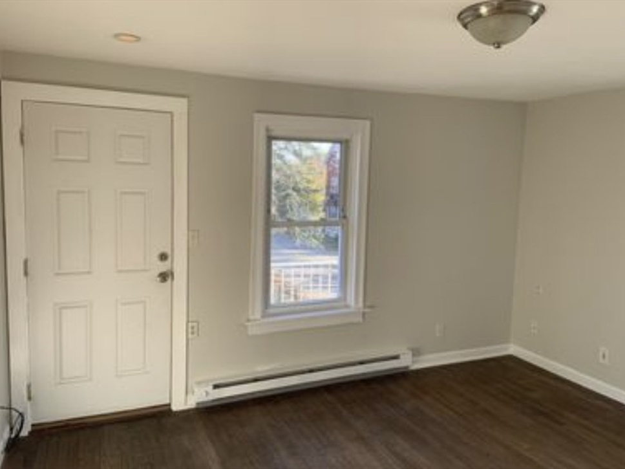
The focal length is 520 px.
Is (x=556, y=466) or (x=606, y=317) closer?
(x=556, y=466)

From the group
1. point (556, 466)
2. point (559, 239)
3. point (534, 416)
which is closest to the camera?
point (556, 466)

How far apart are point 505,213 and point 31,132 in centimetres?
358

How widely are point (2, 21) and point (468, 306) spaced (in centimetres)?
376

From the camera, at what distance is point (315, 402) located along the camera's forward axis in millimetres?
3592

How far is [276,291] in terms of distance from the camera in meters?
3.82

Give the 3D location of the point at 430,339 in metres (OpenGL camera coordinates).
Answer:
(0.98, -0.86, -4.29)

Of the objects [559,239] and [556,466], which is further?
[559,239]

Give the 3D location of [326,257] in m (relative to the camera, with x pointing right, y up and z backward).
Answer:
(0.11, -0.18, -3.94)

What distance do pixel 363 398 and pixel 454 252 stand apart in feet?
4.68

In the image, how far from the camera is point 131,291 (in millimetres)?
3251

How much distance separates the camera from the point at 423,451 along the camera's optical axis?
3.00 m

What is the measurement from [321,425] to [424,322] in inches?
54.5

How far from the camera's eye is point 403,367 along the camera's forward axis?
13.5 ft

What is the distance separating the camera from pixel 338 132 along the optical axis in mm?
3718

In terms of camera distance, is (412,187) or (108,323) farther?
(412,187)

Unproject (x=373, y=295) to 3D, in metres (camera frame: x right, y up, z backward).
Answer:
(0.47, -0.47, -4.00)

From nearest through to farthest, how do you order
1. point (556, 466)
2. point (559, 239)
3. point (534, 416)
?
1. point (556, 466)
2. point (534, 416)
3. point (559, 239)

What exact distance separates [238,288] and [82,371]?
108cm

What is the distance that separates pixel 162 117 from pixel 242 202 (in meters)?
0.74

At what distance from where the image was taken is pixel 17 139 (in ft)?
9.36

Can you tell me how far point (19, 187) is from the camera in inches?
114

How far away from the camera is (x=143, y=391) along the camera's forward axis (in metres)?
3.36
